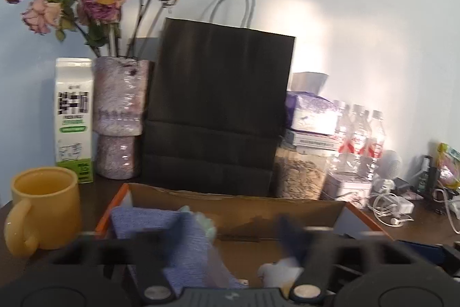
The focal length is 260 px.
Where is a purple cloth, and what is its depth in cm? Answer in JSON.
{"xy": [187, 267], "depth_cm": 19.4}
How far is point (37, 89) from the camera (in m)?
0.515
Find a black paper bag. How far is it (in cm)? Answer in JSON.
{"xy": [214, 120], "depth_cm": 47.7}
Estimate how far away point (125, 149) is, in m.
0.482
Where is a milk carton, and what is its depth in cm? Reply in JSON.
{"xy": [73, 93], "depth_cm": 37.9}
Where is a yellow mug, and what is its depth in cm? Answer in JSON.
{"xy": [43, 219], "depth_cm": 22.8}
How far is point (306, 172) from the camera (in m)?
0.511
